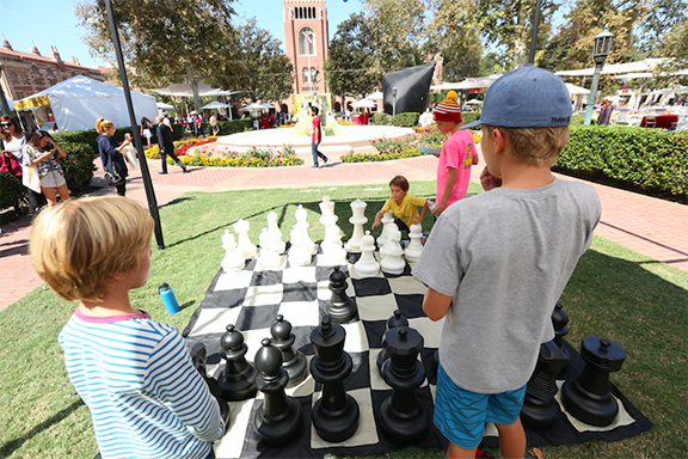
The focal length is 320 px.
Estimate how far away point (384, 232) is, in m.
3.291
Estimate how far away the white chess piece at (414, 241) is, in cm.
314.1
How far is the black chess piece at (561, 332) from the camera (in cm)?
180.4
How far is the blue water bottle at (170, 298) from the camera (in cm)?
261.5
